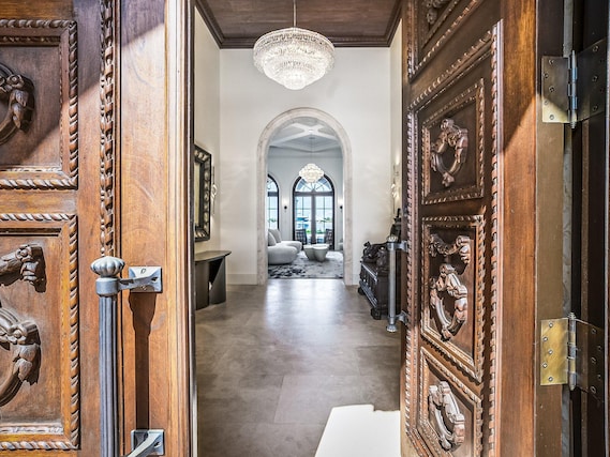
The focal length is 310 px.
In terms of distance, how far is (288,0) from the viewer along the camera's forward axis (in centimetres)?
518

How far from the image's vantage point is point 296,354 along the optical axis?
3.00 m

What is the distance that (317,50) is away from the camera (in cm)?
439

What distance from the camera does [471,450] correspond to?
2.99ft

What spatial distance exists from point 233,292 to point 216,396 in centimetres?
345

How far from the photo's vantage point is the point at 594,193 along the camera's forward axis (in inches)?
25.7

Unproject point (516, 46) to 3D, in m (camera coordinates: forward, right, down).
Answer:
(0.73, 0.50, -0.43)

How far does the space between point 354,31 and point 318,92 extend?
132 cm

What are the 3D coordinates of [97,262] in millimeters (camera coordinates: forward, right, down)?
(681, -448, 74)

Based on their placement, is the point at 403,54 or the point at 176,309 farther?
the point at 403,54

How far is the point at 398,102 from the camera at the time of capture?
5.68 meters

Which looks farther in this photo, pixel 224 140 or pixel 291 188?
pixel 291 188

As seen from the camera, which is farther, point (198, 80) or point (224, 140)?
point (224, 140)

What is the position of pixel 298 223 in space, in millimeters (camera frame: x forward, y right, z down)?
(14294, -283, -241)

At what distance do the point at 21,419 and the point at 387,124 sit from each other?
258 inches

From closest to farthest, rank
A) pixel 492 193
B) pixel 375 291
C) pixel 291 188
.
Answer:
pixel 492 193, pixel 375 291, pixel 291 188

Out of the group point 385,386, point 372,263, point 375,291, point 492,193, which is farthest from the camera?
point 372,263

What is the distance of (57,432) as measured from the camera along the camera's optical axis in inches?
32.5

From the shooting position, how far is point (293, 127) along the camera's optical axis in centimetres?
1000

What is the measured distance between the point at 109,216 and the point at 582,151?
3.71 ft

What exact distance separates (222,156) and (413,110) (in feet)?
18.3

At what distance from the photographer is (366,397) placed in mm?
2272

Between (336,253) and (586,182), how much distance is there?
12546 mm
